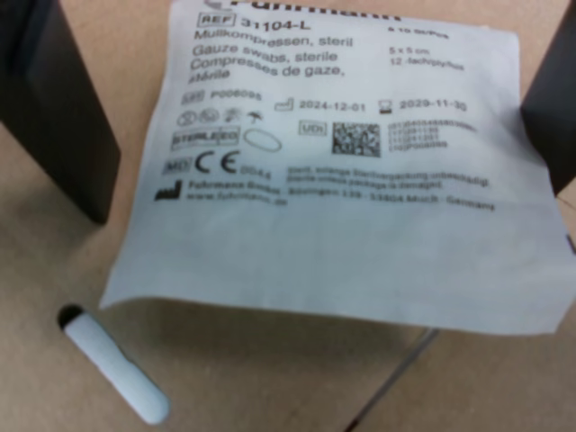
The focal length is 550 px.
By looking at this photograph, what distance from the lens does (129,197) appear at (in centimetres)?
12.3

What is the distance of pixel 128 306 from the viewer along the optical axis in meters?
0.115

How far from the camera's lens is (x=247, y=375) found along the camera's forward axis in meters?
0.110

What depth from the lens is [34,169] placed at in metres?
0.127

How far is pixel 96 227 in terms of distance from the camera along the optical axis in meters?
0.122

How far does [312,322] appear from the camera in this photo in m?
0.117

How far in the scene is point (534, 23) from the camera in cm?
16.5

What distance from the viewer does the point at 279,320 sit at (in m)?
0.116

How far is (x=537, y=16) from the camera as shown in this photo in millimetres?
167
